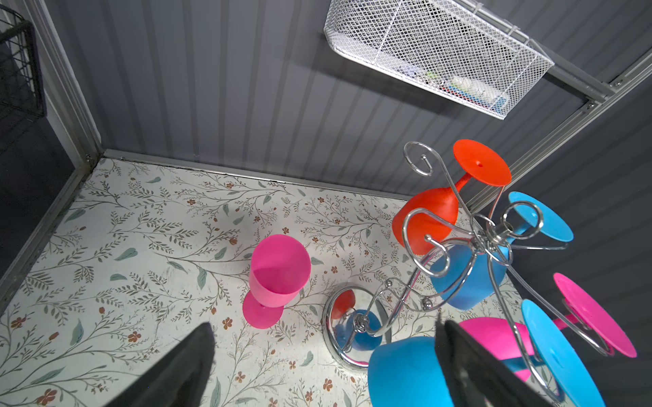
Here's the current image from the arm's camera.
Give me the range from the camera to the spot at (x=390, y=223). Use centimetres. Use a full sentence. The spot at (x=390, y=223) is at a depth of 68.1 cm.
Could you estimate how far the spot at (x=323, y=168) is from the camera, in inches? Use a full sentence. Seen from the camera, the spot at (x=323, y=168) lies at a depth of 26.5 in.
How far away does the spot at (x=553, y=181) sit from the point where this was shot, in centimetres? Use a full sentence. From where the picture was taken, the spot at (x=553, y=181) is about 70.9 cm away.
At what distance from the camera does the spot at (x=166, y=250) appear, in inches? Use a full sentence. The spot at (x=166, y=250) has a depth from the camera of 16.7 in.
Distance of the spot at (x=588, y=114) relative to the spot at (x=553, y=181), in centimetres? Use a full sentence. distance from the spot at (x=553, y=181) to the spot at (x=588, y=114) is roughly 18.6 cm
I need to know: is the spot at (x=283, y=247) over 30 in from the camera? No.
